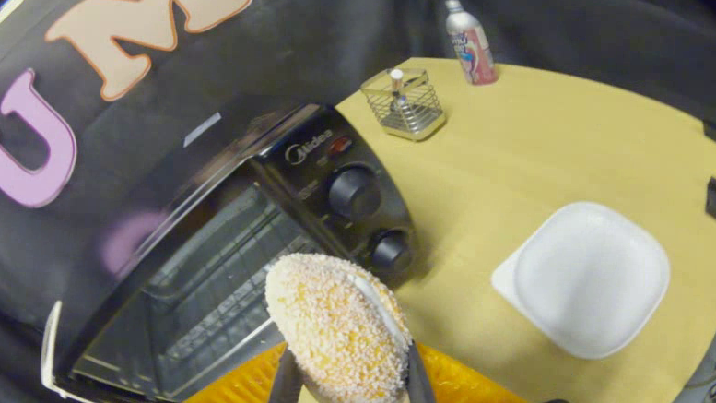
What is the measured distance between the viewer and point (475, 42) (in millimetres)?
385

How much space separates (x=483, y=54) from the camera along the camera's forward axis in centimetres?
39.8

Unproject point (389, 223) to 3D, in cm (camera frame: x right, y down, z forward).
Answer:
(2.2, 1.7, 20.8)

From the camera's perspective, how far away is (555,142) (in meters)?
0.301

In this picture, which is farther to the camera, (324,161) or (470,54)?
(470,54)

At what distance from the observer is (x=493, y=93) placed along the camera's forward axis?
0.425m

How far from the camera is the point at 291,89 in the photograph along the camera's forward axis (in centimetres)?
61.5

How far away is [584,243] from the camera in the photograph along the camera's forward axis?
202 millimetres

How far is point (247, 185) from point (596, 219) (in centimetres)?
28.1

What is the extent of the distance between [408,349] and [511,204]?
0.710 feet

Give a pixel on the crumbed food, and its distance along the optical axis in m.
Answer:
[336,336], 0.108 m

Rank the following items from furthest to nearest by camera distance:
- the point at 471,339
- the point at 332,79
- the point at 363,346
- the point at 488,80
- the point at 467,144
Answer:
the point at 332,79 → the point at 488,80 → the point at 467,144 → the point at 471,339 → the point at 363,346

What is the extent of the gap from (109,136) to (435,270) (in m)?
0.639

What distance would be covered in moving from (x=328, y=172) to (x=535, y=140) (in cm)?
28.6

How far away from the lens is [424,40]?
71.5 cm

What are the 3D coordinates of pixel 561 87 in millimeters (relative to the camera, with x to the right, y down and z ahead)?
(321, -221, 368)

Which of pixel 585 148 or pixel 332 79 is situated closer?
pixel 585 148

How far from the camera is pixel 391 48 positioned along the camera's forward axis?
2.235 ft

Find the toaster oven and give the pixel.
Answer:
(221, 257)
